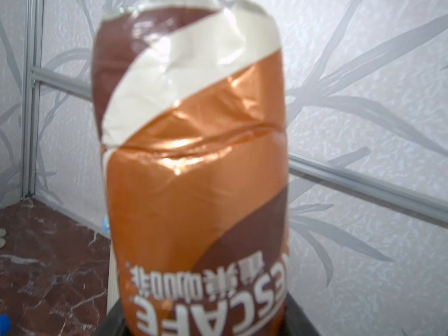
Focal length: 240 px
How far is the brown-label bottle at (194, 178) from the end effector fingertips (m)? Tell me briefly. 0.061 m from the fingertips.
